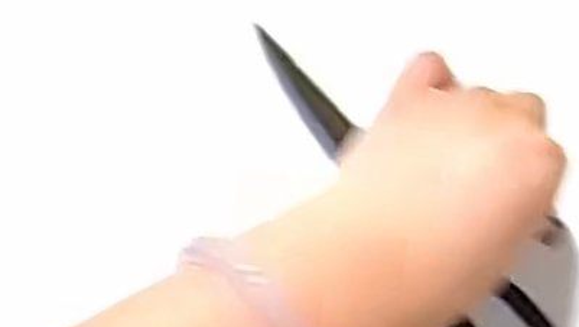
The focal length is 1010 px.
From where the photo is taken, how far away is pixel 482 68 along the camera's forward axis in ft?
1.725

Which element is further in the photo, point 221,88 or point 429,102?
point 221,88

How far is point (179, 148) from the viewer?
0.516m

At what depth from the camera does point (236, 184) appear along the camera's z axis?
51.1 centimetres

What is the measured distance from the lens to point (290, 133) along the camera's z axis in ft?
1.697

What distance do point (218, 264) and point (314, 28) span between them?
0.230 meters

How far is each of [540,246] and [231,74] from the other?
0.179m

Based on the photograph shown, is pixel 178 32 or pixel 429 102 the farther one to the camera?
pixel 178 32

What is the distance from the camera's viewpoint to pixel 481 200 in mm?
376

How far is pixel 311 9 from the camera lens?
0.545m

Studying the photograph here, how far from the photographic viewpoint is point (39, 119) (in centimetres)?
49.9

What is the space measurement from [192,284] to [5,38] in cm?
22.6

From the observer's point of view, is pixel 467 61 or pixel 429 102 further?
pixel 467 61

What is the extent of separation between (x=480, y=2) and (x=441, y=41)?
0.034m

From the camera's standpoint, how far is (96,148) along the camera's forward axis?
507 millimetres

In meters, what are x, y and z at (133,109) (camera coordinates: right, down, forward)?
(-0.080, -0.028, 0.513)

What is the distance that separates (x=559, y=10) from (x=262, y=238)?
10.62 inches

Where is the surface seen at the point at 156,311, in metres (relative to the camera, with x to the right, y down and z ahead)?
(-0.043, 0.048, 0.323)

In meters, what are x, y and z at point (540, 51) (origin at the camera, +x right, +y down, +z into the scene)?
(0.131, -0.058, 0.530)

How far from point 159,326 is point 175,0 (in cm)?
25.7

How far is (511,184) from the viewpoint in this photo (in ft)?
1.252
